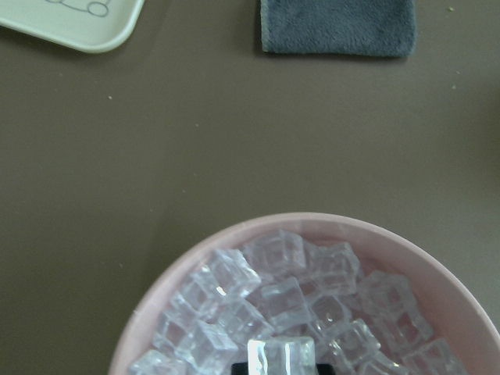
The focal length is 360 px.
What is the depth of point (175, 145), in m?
0.290
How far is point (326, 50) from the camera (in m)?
0.291
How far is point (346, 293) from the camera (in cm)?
21.9
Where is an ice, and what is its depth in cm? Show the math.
Location: (276, 355)
Edges: (248, 355), (314, 355)
Size in pixels = 314 - 248 = 66 px
True size ≈ 2.8 cm
Depth = focal length × true size / size in pixels = 360 × 2.8 / 66 = 15.3 cm
